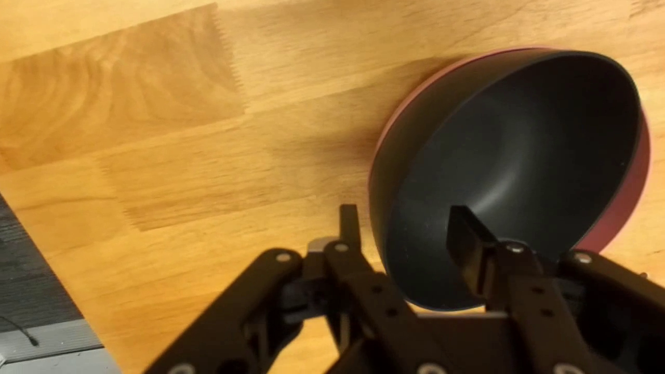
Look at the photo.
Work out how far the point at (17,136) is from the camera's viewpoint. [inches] The camera is 11.7 in from the point at (17,136).
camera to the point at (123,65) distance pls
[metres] About 0.273 m.
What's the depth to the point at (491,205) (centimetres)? The point at (491,205) sits about 30.9 cm away.
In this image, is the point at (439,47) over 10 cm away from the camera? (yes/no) yes
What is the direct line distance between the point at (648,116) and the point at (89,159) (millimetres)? My estimate is 427 mm.
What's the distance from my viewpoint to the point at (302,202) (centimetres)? 31.7 cm or so.
